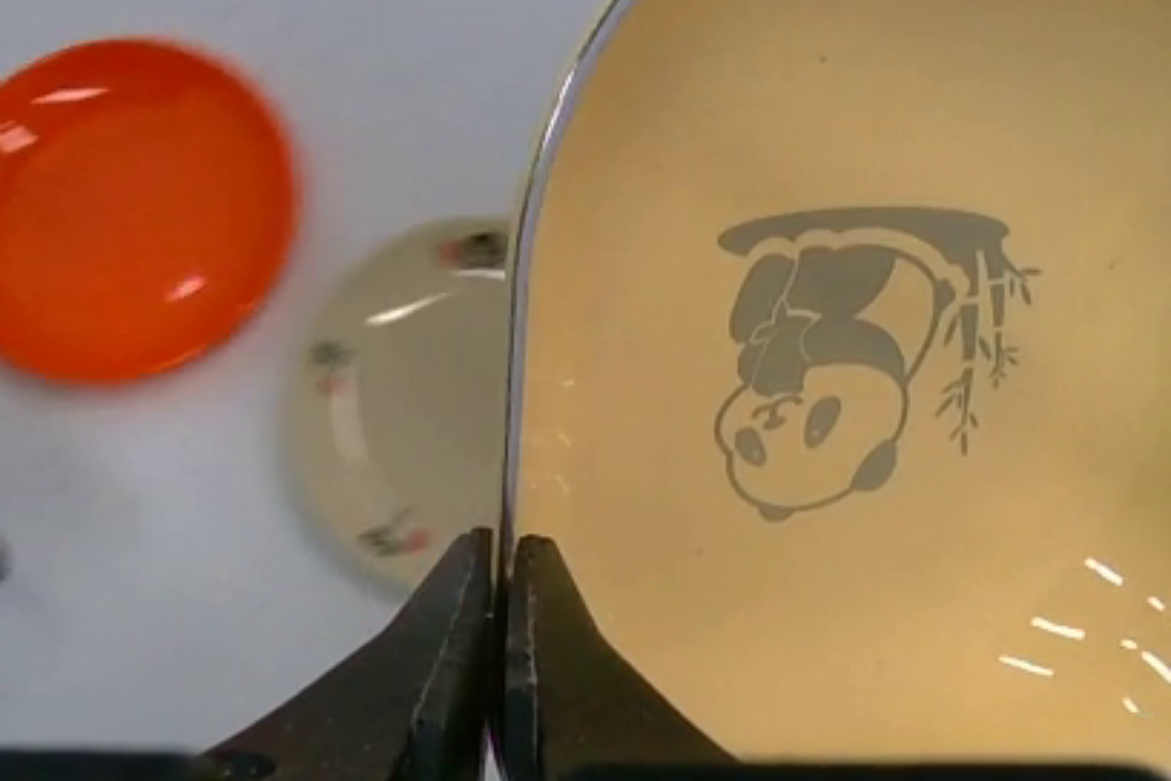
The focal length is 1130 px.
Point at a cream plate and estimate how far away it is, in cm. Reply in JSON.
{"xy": [400, 377], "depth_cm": 44.6}
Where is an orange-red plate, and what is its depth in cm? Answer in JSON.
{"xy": [113, 196], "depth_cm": 46.4}
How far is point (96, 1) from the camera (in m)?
0.493
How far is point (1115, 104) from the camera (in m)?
0.182
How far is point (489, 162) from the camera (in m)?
0.471
